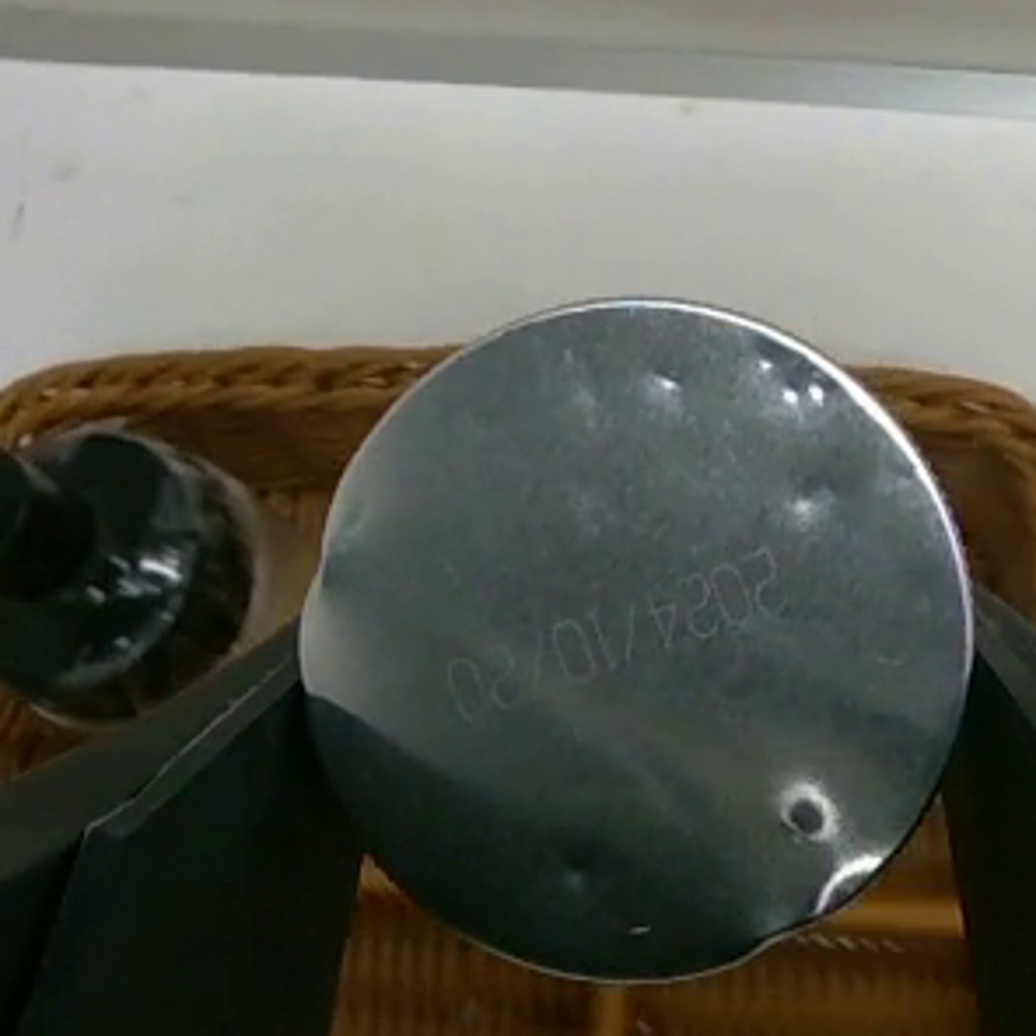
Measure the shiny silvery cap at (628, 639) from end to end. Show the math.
Physical size: about 5.7 cm
Opposite edges: (339, 793), (933, 479)
Size in pixels = sqrt((933 - 339)^2 + (793 - 479)^2) = 672 px
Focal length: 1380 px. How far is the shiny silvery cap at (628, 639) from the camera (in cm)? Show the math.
Depth = focal length * physical size / size in pixels = 1380 * 5.7 / 672 = 11.7 cm
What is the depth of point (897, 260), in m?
0.42
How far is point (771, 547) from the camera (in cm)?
11.9
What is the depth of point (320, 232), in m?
0.45
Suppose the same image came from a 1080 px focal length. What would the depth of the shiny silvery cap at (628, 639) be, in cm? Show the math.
Depth = focal length * physical size / size in pixels = 1080 * 5.7 / 672 = 9.2 cm
